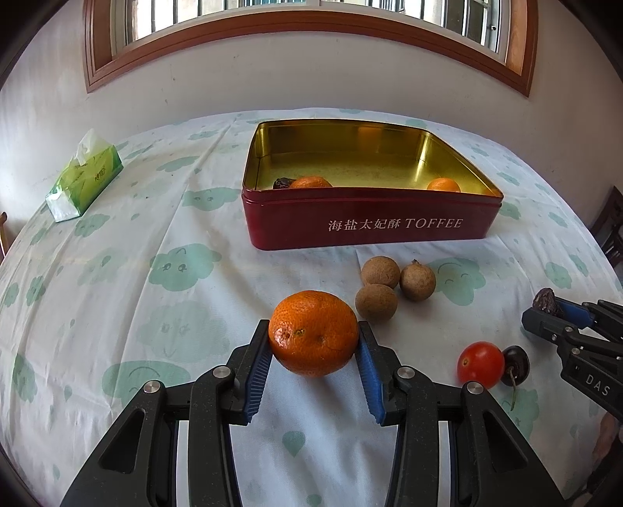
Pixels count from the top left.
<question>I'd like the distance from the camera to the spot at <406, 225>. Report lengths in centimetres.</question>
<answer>The spot at <406, 225> sits about 17.6cm away.</answer>
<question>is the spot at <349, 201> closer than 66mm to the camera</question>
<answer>No.</answer>
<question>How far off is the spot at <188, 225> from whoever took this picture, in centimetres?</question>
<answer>That's 19.7cm.</answer>
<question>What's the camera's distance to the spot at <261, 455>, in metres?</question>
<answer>It's about 0.089m away.</answer>
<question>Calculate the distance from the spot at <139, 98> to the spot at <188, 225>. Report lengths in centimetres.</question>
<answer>Looks like 69.0cm.</answer>
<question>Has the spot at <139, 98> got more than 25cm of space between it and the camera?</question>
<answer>Yes.</answer>
